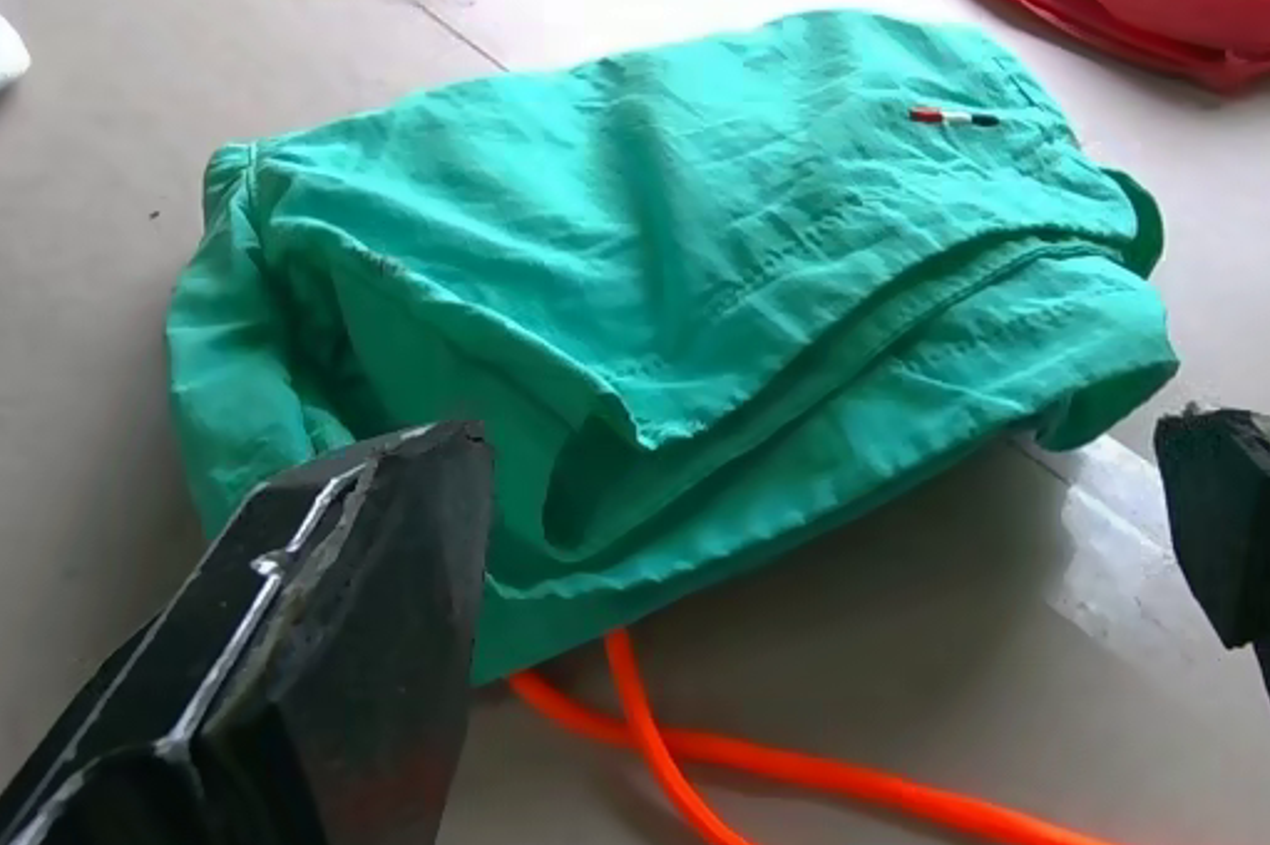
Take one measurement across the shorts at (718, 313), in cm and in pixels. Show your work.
True span ≈ 24.9 cm
Endpoints: (184, 461), (1150, 195)
Span in pixels = sqrt((1150 - 184)^2 + (461 - 195)^2) = 1002 px
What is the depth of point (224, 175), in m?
0.258
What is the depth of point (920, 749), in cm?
18.7
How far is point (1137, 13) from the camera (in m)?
0.413
